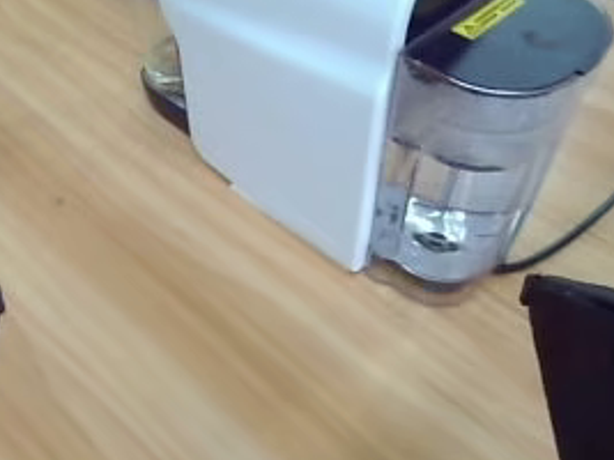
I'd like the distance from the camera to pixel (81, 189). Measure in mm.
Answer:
The camera is 514 millimeters from pixel (81, 189).
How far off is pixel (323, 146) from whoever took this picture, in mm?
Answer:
Its depth is about 411 millimeters.
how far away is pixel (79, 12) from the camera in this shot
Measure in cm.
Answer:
About 67.3 centimeters from the camera.
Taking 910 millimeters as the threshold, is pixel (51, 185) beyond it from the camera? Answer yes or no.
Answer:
no
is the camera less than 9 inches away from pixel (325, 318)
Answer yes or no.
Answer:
no
